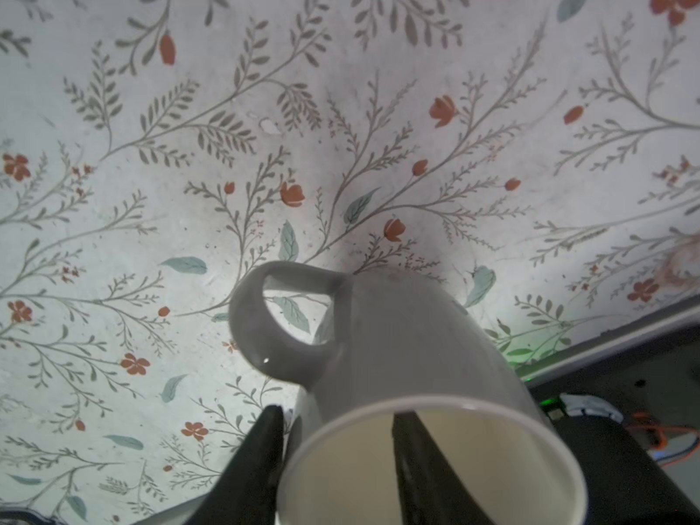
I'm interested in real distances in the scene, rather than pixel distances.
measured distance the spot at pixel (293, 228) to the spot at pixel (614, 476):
20cm
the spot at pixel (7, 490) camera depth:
24cm
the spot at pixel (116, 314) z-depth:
18cm
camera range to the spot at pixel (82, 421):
21cm
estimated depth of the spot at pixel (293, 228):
16cm
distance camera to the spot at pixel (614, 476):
15cm
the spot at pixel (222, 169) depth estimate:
15cm
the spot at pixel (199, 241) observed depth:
16cm
